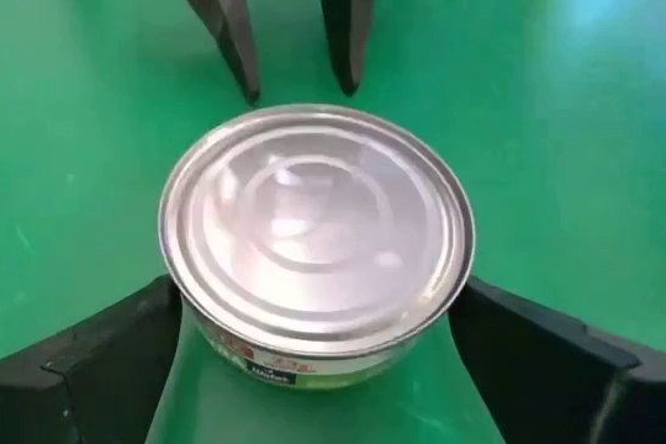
Operator: from the fingertips, is the silver tin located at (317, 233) under 5 centimetres away
Robot: Yes.
